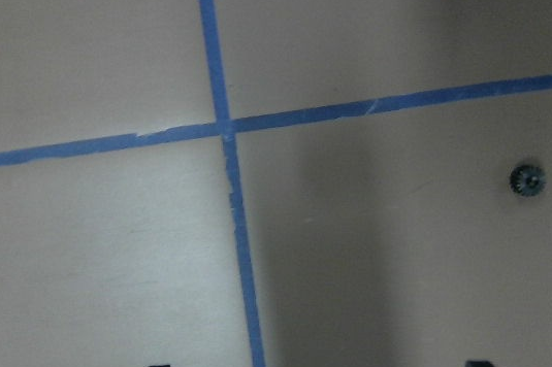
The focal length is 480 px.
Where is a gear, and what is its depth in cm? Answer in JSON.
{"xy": [526, 178], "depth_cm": 34.1}
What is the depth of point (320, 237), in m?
0.355
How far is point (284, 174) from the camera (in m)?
0.346
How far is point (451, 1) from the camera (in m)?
0.322
